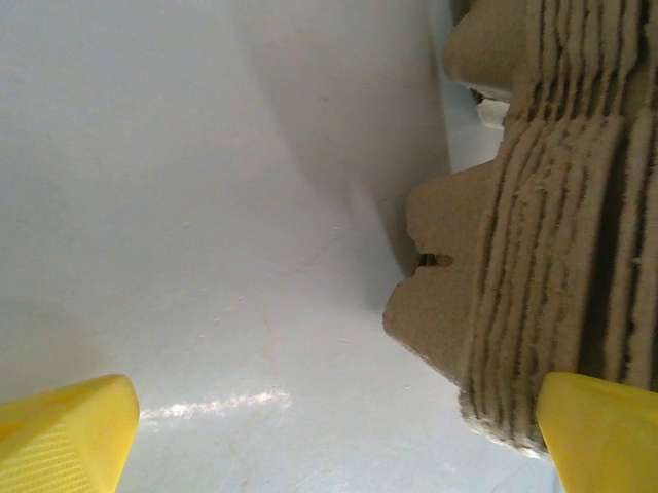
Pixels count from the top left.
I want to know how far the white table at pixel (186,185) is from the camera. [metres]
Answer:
0.112
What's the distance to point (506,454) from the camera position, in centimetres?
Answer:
25.9
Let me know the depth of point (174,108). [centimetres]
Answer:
10.8
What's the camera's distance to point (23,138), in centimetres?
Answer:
8.8
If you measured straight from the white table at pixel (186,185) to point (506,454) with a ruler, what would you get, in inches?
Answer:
10.3
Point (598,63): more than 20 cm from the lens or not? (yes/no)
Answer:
No
